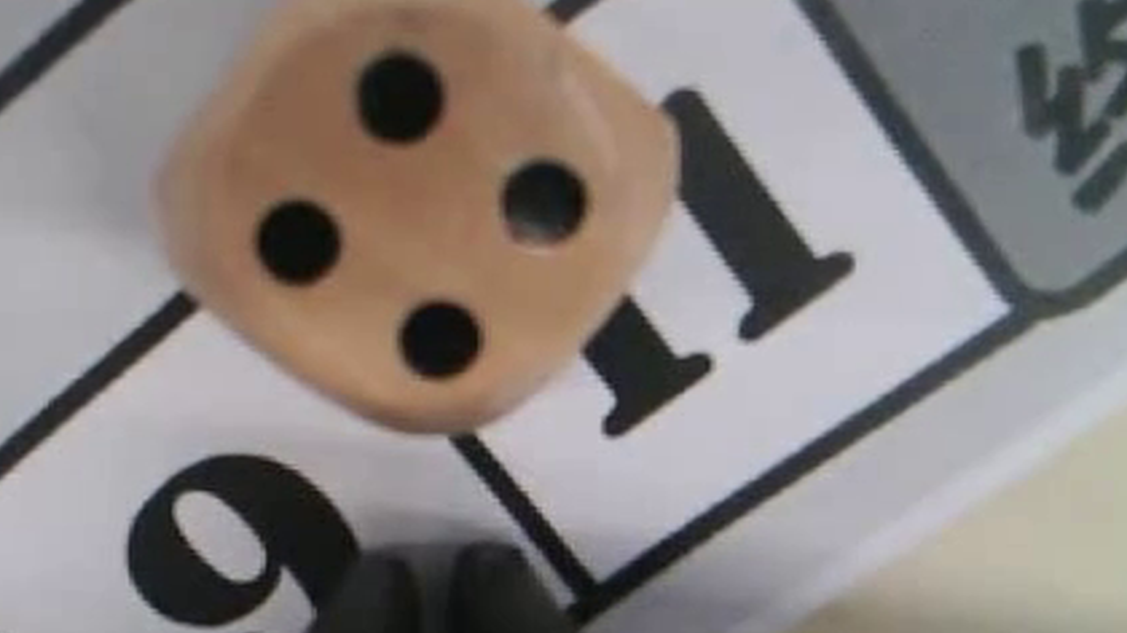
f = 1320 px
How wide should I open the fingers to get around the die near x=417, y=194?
Roughly 29mm.

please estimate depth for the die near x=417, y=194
Roughly 85mm.

